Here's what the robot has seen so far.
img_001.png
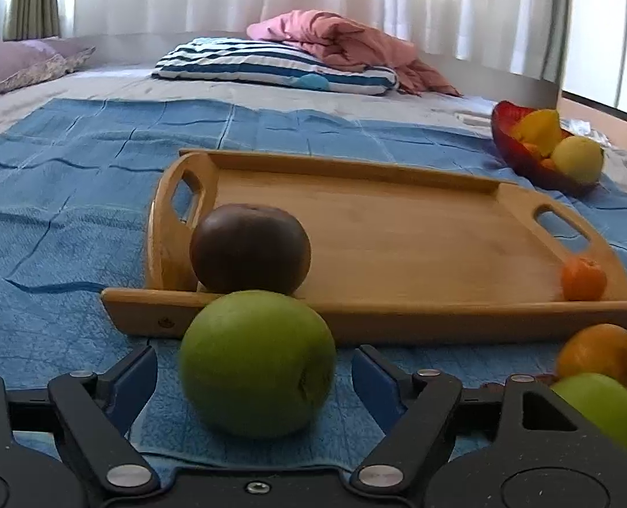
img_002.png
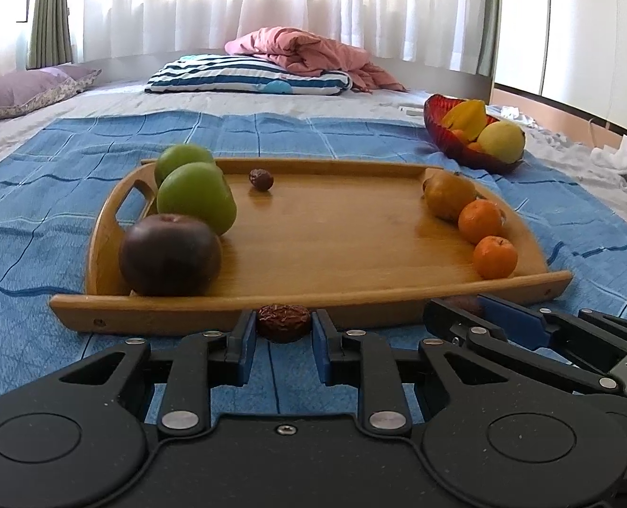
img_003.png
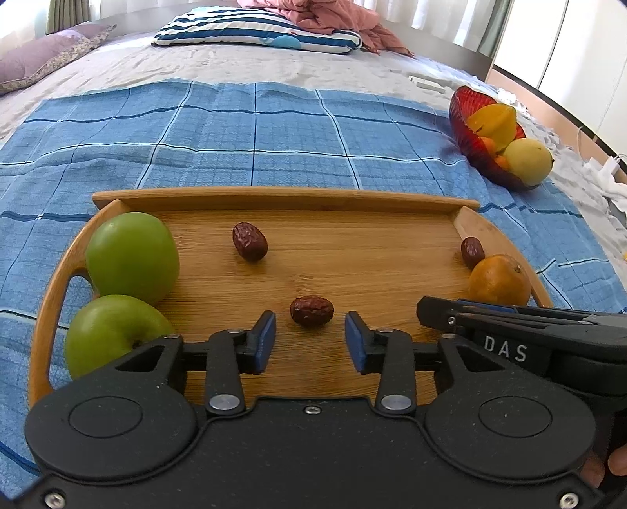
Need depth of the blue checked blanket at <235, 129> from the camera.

The camera is 0.326 m from the blue checked blanket at <235, 129>.

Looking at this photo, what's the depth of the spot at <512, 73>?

I'd estimate 1.054 m.

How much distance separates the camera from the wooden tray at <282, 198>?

0.234 m from the camera.

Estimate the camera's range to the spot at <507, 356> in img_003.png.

I'd say 0.084 m.

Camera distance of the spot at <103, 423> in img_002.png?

Somewhere near 0.053 m.

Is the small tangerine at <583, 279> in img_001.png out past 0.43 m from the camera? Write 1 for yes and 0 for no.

0

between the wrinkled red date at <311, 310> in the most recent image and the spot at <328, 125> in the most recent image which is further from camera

That's the spot at <328, 125> in the most recent image.

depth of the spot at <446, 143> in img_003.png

Maybe 0.421 m.

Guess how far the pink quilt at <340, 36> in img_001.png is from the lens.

Maybe 1.127 m.

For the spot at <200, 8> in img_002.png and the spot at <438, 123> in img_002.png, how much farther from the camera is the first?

Something like 0.692 m.

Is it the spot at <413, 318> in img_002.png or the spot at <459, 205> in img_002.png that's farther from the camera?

The spot at <459, 205> in img_002.png sits farther back.

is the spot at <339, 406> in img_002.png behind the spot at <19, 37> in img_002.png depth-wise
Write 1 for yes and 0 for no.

0

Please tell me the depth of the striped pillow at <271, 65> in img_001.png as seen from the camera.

About 1.112 m.

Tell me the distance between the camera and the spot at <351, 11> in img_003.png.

Estimated at 0.841 m.

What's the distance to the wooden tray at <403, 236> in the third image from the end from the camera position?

The camera is 0.333 m from the wooden tray at <403, 236> in the third image from the end.

